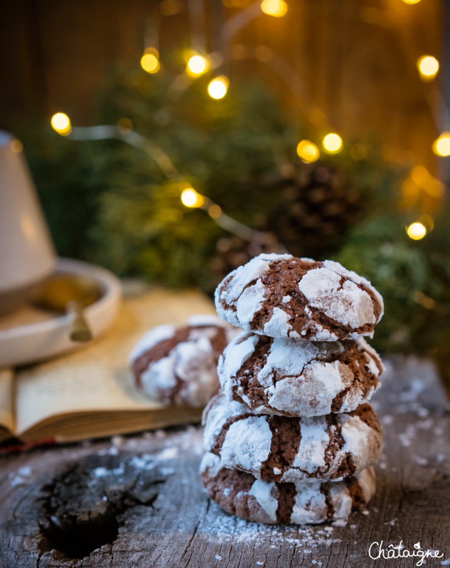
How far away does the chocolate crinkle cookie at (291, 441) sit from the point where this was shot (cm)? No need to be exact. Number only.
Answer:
23
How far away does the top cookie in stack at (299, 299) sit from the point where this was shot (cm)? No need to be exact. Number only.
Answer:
22
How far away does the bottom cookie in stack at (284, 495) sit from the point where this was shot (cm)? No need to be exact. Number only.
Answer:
23
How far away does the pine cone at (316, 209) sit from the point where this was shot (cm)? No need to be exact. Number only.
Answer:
38
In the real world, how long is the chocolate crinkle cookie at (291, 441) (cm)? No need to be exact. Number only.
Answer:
5
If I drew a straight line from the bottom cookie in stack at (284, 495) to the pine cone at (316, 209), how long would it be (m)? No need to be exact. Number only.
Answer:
0.18
